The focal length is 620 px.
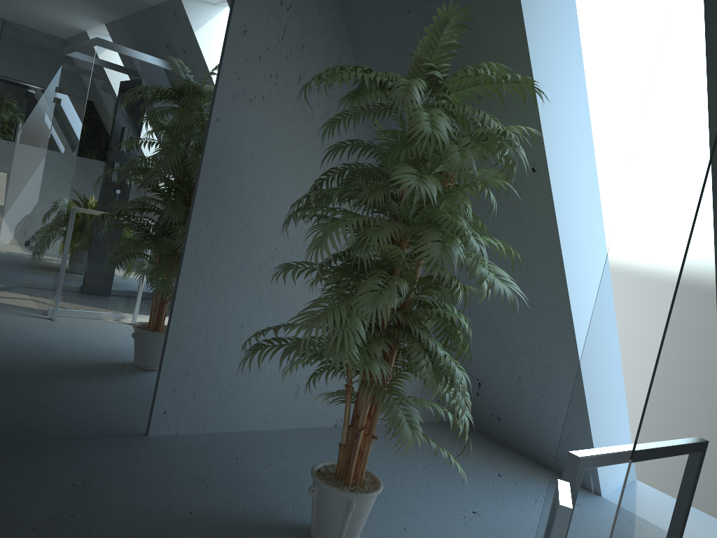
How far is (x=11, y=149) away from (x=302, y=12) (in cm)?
147

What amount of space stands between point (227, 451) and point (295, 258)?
1024mm

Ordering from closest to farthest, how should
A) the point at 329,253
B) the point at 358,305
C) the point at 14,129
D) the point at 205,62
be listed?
the point at 329,253, the point at 358,305, the point at 14,129, the point at 205,62

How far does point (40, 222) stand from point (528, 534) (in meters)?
2.52

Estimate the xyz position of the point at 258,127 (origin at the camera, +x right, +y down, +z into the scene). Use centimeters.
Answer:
(-48, -68, 301)

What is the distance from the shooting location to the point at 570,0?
8.23 feet

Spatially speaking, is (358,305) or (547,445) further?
(547,445)

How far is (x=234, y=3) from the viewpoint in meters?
2.82

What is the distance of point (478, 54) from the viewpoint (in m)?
2.62

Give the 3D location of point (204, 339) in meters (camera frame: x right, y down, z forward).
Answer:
(-0.76, 0.35, 3.07)

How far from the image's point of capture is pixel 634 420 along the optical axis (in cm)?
65

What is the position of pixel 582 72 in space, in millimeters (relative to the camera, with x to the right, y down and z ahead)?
(954, -838, 2649)

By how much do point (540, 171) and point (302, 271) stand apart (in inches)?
47.7

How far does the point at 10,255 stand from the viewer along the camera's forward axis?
2.49 m

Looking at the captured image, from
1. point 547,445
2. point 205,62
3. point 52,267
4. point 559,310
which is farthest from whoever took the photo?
point 547,445

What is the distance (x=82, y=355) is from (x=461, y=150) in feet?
6.08

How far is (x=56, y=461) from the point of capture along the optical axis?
255 cm

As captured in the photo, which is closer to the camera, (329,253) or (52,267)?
(329,253)

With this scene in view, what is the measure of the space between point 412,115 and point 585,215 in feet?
4.58

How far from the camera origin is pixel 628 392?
0.65 metres

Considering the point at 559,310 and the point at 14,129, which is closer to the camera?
the point at 14,129

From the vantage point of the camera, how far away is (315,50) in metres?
3.12

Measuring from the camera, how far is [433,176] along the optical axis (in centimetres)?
218
